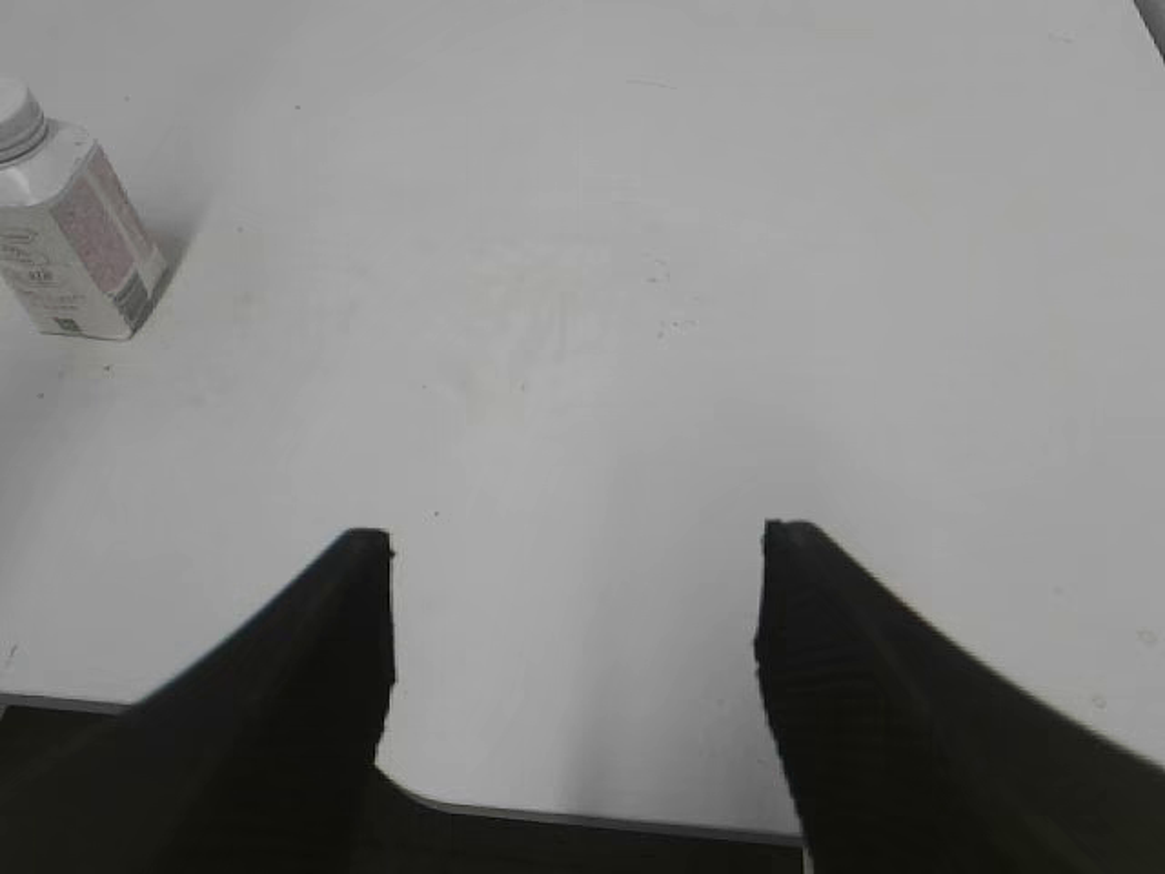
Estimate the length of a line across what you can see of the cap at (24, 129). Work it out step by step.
Physical size ≈ 3.1 cm
Endpoints: (24, 82), (24, 155)
Size in the image = 155 − 82 = 73 px
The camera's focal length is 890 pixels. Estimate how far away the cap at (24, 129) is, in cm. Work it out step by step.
Depth = focal length × physical size / size in the image = 890 × 3.1 / 73 = 37.8 cm
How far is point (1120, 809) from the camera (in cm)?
6.2
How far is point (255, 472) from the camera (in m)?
0.393
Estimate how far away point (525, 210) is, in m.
0.494
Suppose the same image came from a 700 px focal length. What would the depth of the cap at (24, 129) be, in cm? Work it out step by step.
Depth = focal length × physical size / size in the image = 700 × 3.1 / 73 = 29.7 cm
